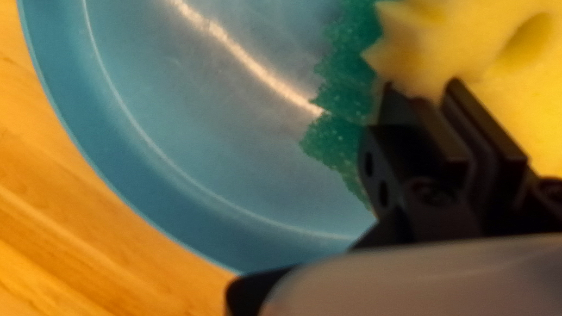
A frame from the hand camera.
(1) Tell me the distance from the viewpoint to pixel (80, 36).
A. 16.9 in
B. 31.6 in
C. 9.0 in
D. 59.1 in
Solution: C.
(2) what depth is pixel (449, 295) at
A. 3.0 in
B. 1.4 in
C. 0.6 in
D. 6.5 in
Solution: A.
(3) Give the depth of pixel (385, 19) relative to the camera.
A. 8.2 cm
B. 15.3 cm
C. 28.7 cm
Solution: B.
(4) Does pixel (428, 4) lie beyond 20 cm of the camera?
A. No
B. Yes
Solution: A.
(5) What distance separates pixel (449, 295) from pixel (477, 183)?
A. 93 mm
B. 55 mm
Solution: B.
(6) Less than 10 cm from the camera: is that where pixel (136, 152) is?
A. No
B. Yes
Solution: A.
